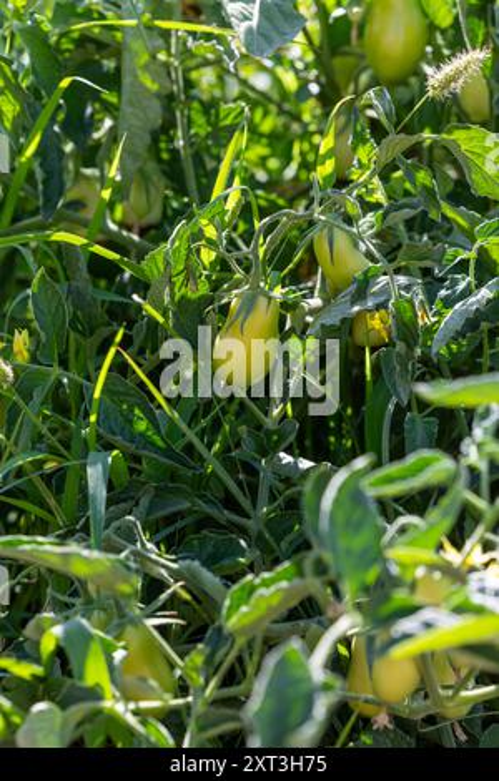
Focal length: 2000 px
whats closer to the camera the green stem seen at (183, 120) or the ripening tomato seen at (248, 339) Answer: The ripening tomato.
What would you say the width of the serrated leaf seen at (351, 529) is? Answer: Roughly 0.03 m.
How wide do my fingers need to spread to hold the ripening tomato seen at (248, 339)? Answer: Roughly 0.03 m.
Determine the length of the ripening tomato seen at (248, 339). Answer: Roughly 0.06 m.
Camera distance of the broad green leaf seen at (140, 97)? Answer: Roughly 1.42 m.
How wide does the broad green leaf seen at (140, 97) measure? Answer: Roughly 0.03 m.
